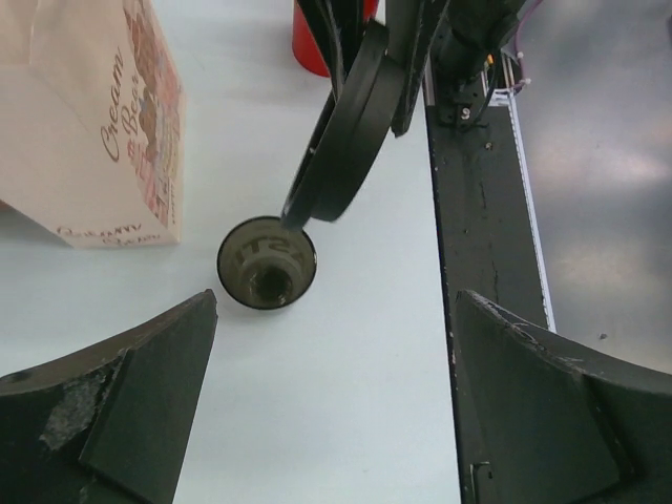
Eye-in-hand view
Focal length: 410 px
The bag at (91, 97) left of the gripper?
Yep
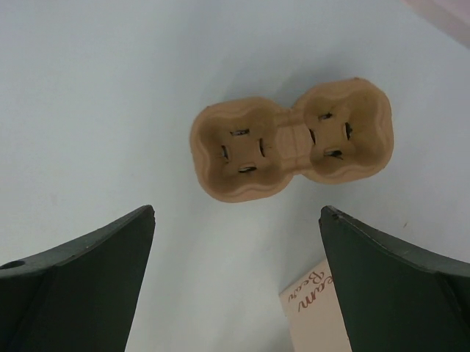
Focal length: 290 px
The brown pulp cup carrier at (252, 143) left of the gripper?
Nope
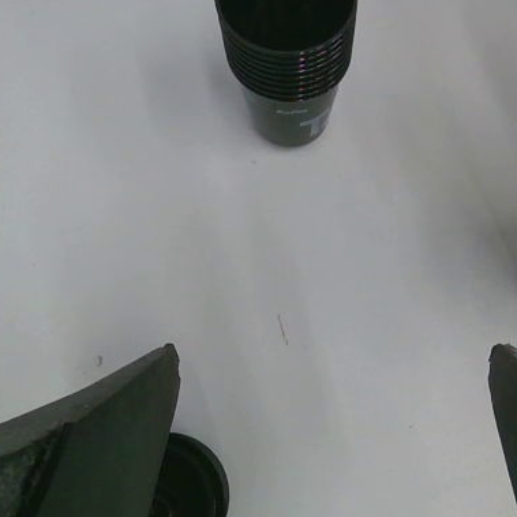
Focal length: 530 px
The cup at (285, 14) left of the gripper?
Yep
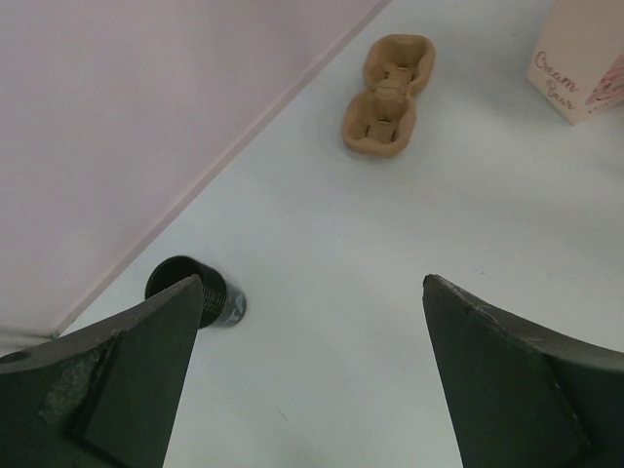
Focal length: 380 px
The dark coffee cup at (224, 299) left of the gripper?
Yep
